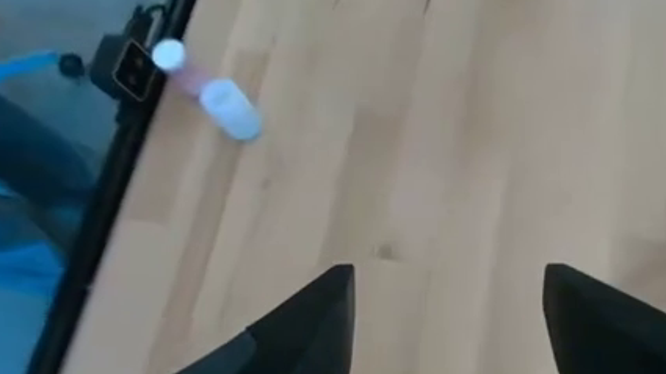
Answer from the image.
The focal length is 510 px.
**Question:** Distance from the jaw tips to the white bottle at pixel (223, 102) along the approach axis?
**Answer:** 31.4cm

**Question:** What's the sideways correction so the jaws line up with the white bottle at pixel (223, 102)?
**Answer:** left by 15.1cm

